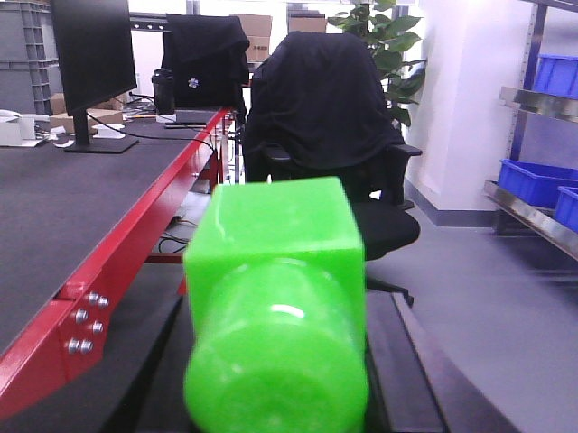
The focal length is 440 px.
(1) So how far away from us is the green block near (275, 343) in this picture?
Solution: 7.5 centimetres
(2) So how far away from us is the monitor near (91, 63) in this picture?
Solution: 122.1 centimetres
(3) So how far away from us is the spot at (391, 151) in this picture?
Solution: 180.2 centimetres
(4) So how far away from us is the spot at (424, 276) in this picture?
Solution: 212.5 centimetres
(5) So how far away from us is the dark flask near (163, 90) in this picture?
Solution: 173.3 centimetres
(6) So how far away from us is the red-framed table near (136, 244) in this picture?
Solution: 85.0 centimetres
